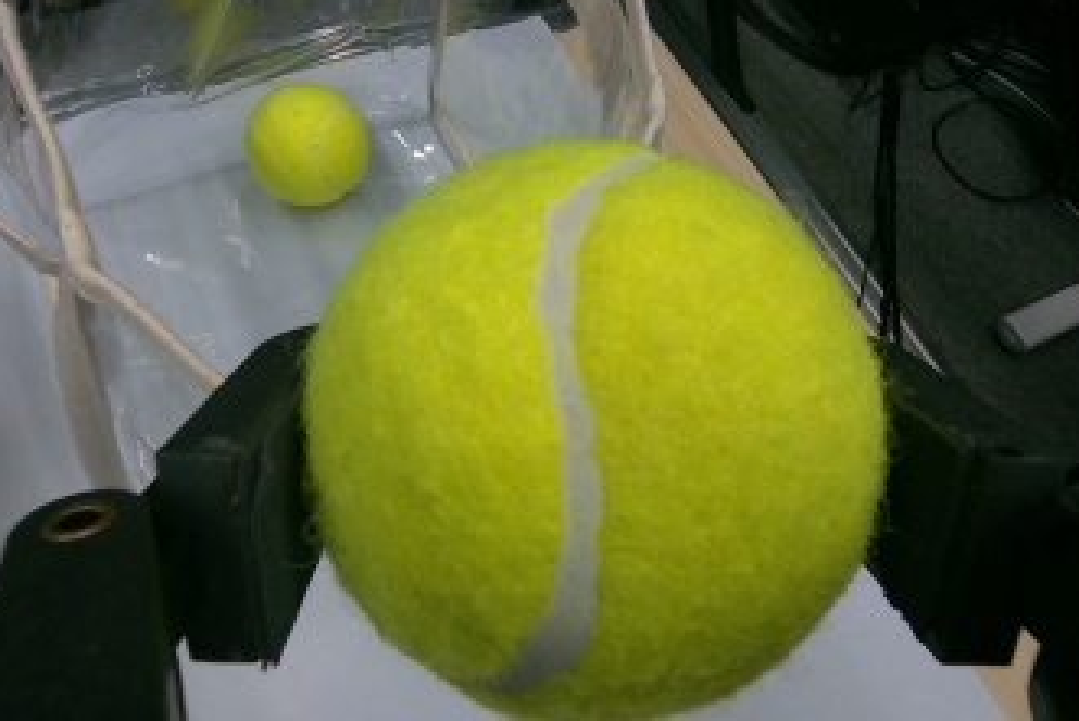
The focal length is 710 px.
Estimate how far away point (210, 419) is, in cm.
7.3
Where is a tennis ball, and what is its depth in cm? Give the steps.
Pixel: (304, 125)
Edges: (246, 143), (366, 143)
Apparent size = 366 − 246 = 120 px
Physical size ≈ 6.3 cm
Distance = focal length × physical size / apparent size = 710 × 6.3 / 120 = 37.3 cm
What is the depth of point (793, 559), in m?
0.06
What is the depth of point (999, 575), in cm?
7.0
